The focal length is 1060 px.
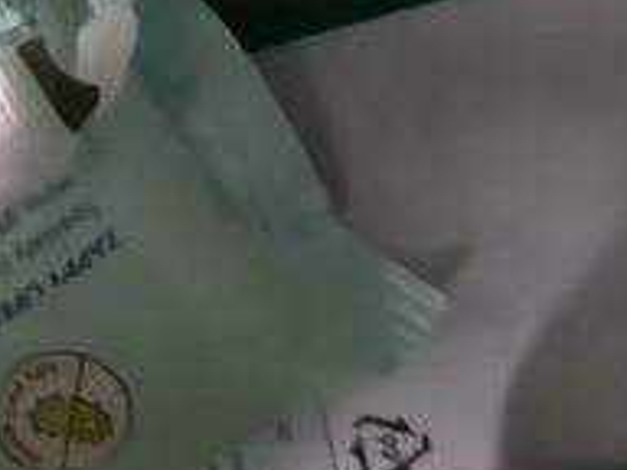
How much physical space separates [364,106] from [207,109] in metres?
0.02

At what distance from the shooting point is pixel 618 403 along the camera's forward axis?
111mm

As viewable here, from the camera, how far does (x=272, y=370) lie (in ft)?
0.32

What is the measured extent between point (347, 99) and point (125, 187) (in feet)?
0.09

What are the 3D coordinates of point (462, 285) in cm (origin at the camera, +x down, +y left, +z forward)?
(0.5, -1.4, 11.0)

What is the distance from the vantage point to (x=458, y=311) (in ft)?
0.36

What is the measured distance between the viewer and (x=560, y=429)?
0.11 meters

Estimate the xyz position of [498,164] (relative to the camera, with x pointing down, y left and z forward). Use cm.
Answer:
(-0.7, -1.7, 10.8)

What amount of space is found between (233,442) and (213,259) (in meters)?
0.02

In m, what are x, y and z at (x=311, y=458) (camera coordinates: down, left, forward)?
(0.023, 0.001, 0.113)

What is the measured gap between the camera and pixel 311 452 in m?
0.11

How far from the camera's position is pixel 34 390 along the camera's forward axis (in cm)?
9.2

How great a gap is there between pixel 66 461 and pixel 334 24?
0.161 feet

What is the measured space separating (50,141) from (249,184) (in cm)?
2.1

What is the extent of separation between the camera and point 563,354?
0.363 feet

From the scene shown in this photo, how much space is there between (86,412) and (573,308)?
0.157 feet

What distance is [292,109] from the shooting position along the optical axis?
107 millimetres

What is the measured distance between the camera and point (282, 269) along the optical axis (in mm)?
100
